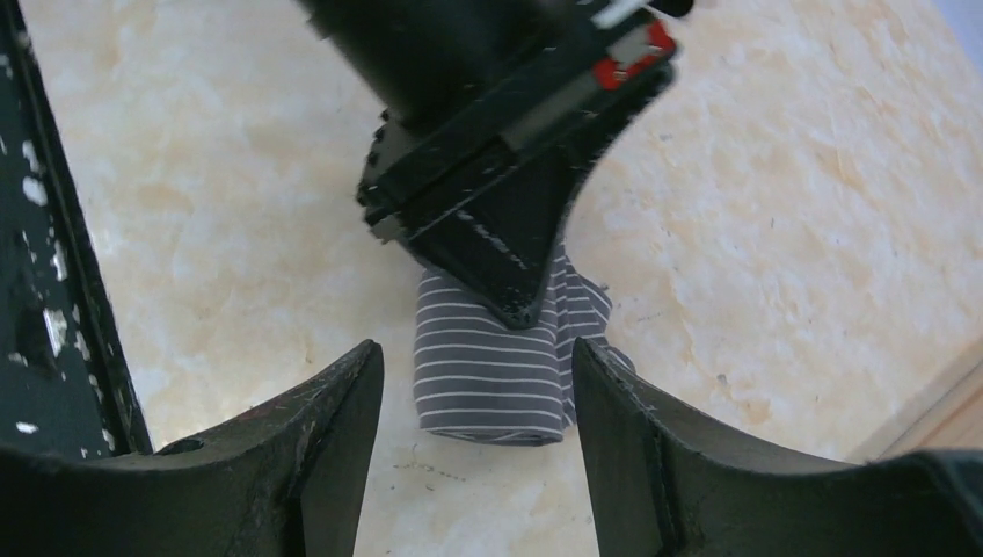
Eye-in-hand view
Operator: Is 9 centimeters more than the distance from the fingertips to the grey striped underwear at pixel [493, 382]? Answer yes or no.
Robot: yes
